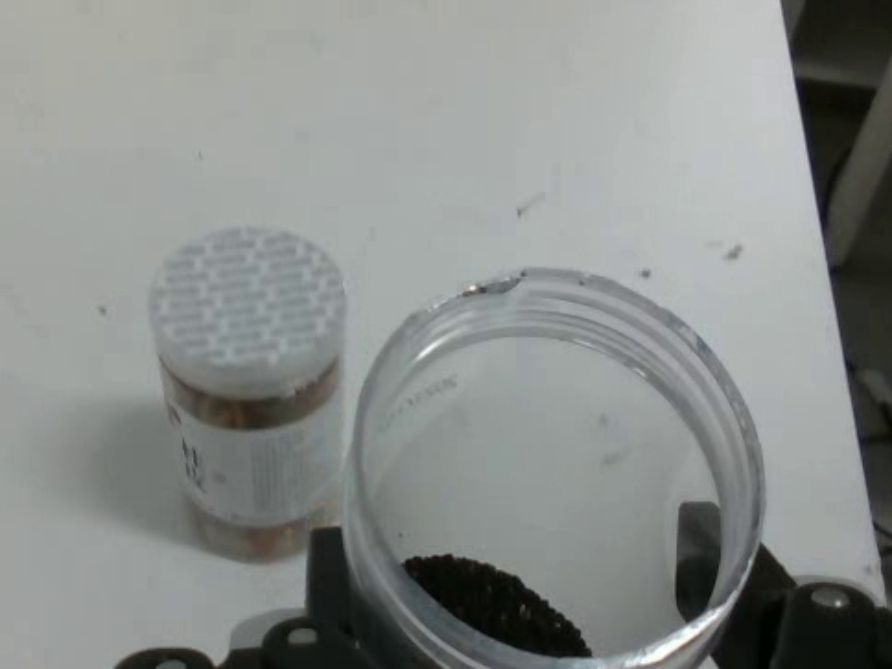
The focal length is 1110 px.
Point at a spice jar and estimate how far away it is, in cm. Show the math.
Pixel: (247, 303)
Endpoints: (164, 394), (340, 394)
Size in pixels = 340 - 164 = 176 px
True size ~ 5.8 cm
Depth = focal length * true size / size in pixels = 1110 * 5.8 / 176 = 36.6 cm
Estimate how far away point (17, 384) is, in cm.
48.5
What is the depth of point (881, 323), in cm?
123.8
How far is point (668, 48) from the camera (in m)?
0.639
